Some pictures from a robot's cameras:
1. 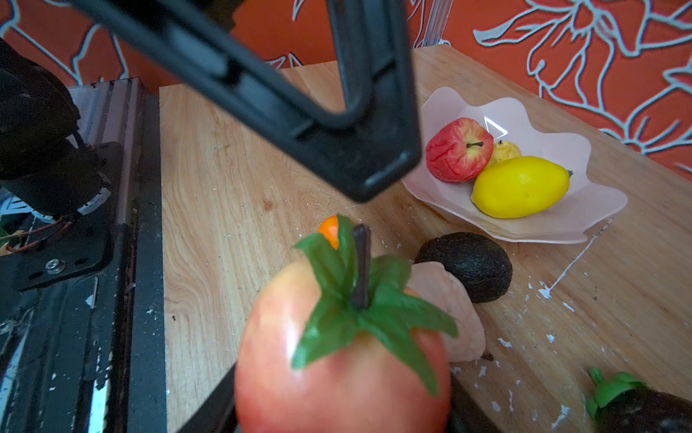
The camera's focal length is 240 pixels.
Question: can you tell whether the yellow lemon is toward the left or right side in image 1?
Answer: Right

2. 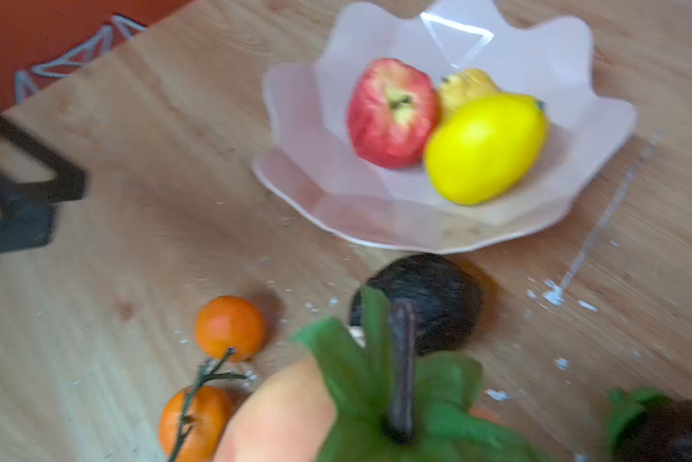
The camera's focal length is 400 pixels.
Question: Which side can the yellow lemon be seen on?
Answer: Right

